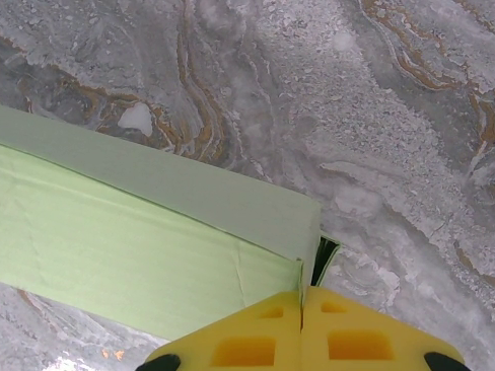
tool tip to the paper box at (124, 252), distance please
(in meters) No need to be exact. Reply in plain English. Around 0.05 m to the paper box at (124, 252).
